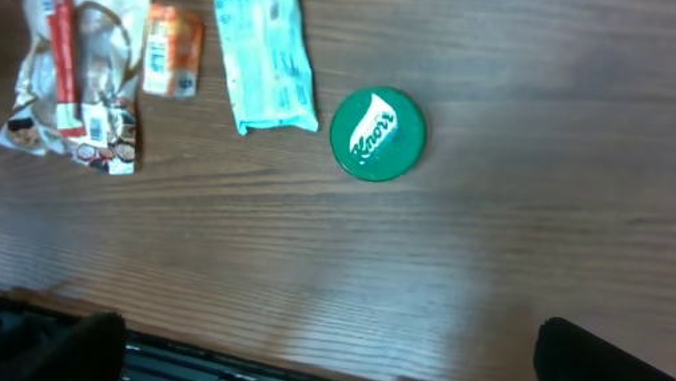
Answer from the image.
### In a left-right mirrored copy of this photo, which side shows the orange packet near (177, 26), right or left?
right

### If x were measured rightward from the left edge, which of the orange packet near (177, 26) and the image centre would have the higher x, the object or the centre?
the centre

